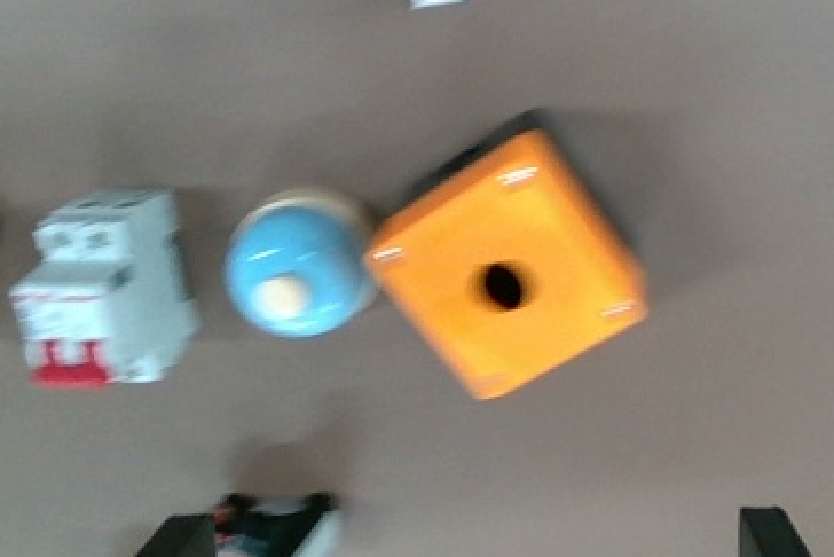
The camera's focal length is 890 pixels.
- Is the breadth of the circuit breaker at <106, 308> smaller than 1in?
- nope
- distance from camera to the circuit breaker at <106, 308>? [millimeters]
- roughly 351mm
